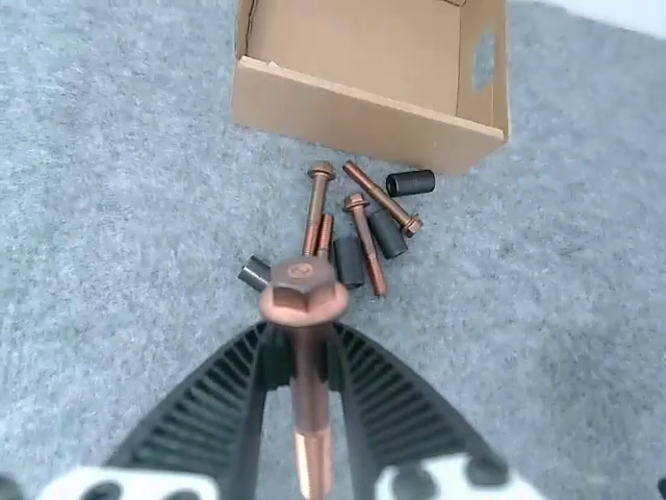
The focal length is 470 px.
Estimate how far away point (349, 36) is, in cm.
39.6
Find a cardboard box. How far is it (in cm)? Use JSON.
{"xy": [391, 80], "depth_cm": 39.6}
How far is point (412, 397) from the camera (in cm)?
9.6
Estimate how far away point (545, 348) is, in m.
0.37
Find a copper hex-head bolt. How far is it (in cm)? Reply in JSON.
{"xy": [323, 172], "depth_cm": 34.1}
